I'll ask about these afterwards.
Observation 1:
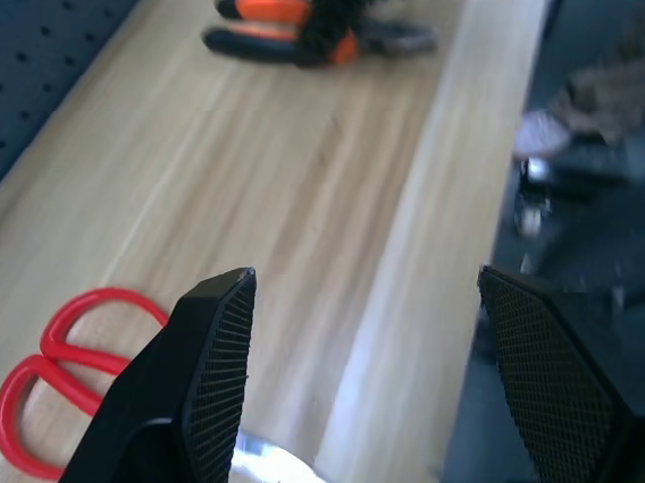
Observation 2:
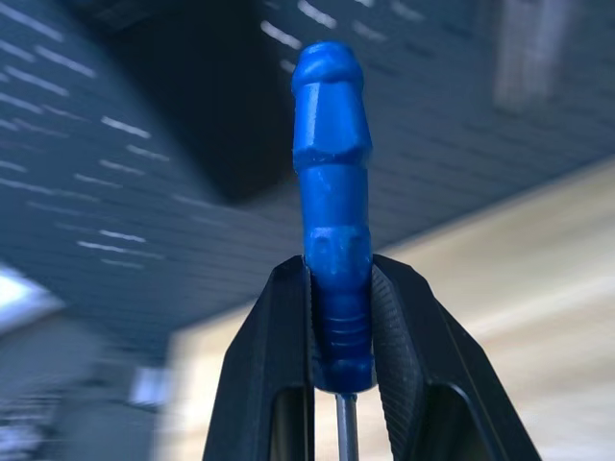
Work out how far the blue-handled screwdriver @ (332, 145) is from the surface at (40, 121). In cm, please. 27.3
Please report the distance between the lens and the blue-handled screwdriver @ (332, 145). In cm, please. 9.1
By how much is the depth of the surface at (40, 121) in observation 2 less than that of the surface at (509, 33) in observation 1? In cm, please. 5.5
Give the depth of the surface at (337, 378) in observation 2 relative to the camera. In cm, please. 9.1
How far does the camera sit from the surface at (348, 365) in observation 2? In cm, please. 9.1
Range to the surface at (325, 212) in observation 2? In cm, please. 9.1
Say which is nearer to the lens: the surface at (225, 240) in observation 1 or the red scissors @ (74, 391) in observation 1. red scissors @ (74, 391) in observation 1
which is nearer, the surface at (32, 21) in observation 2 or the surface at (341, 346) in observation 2 surface at (341, 346) in observation 2
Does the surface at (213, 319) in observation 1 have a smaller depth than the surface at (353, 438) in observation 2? yes
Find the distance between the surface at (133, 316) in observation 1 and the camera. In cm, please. 25.1
